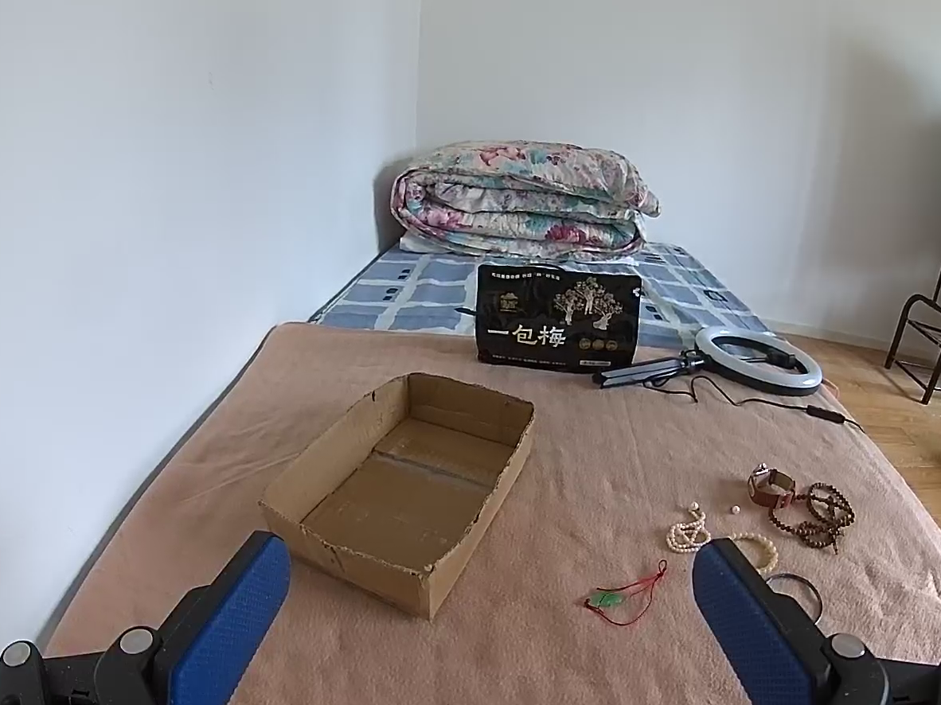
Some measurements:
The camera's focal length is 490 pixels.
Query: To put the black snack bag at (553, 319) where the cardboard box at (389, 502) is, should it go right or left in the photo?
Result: left
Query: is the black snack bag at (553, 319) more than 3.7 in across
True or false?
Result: true
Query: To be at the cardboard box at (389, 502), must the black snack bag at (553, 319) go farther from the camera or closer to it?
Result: closer
